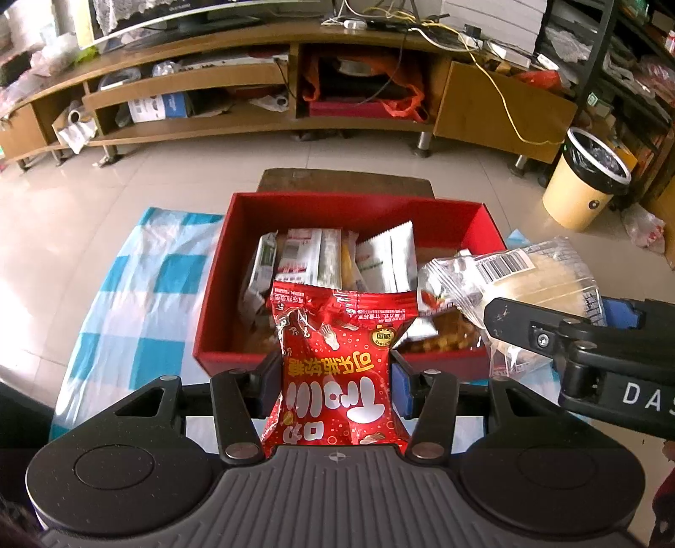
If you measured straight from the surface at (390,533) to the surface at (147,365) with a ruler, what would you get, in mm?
296 millimeters
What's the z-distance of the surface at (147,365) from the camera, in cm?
26.0 centimeters
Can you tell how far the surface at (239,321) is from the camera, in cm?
28.3 centimeters
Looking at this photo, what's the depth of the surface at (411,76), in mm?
775 millimeters
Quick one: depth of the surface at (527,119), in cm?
68.7 centimeters
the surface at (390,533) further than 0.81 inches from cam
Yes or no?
yes
